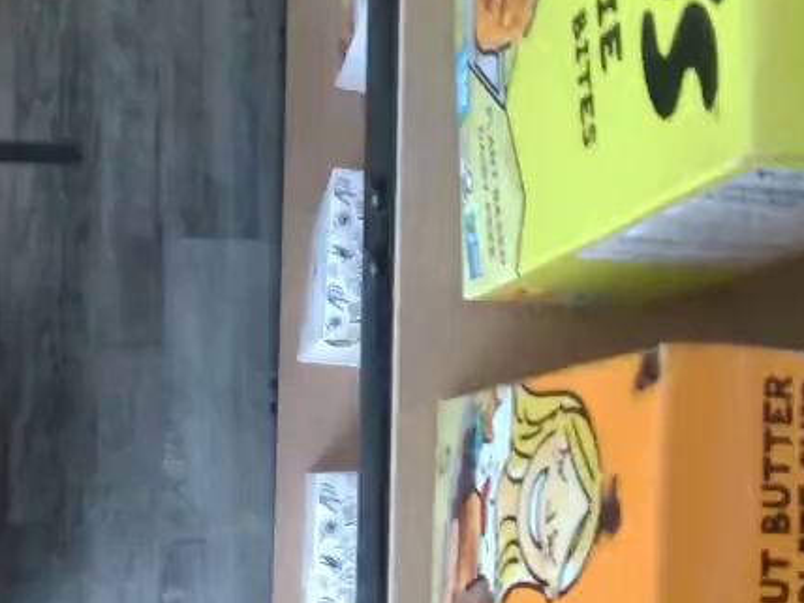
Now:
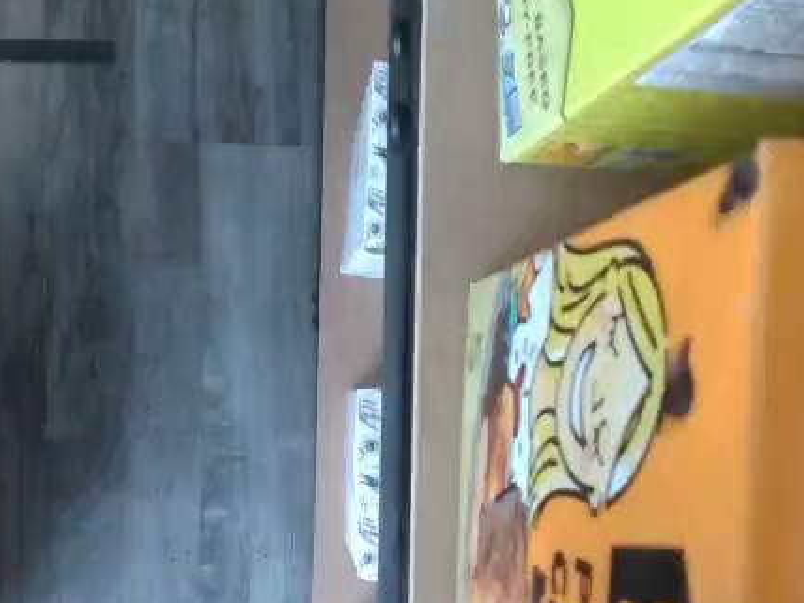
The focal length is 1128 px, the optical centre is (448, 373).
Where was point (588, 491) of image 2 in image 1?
[544, 584]
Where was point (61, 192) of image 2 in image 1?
[27, 285]
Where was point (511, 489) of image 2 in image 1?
[480, 579]
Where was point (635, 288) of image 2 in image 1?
[578, 431]
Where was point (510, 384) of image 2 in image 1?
[477, 492]
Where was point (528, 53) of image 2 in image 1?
[488, 217]
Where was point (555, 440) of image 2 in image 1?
[516, 542]
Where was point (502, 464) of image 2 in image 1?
[471, 559]
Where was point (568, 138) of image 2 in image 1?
[521, 286]
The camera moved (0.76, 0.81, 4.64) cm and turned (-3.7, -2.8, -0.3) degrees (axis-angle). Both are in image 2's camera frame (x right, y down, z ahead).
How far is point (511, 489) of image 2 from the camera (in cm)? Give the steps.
Same point in image 1: (480, 579)
Lens distortion: small
Without the rotation = (480, 579) rotated by (3.7, 2.8, 0.3) degrees = (534, 505)
Parallax in x = 534 − 511 = 23 px
Pixels from centre = 534 − 448 = 86 px
Depth = (focal length × move right − pixels from centre × move ahead) / parallax = (1128 × 0.76 − 86 × 4.64) / 23 = (857.28 − 399.04) / 23 = 458.24 / 23 = 19.9 cm
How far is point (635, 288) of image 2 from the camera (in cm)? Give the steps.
Same point in image 1: (578, 431)
Lens distortion: small
Without the rotation = (578, 431) rotated by (3.7, 2.8, 0.3) degrees = (634, 359)
Parallax in y = 359 − 288 = 71 px
Pixels from centre = 359 − 373 = -14 px
Depth = (focal length × move down − pixels from centre × move ahead) / parallax = (1128 × 0.81 − (-14) × 4.64) / 71 = (913.68 − (-64.96)) / 71 = 978.64 / 71 = 13.8 cm
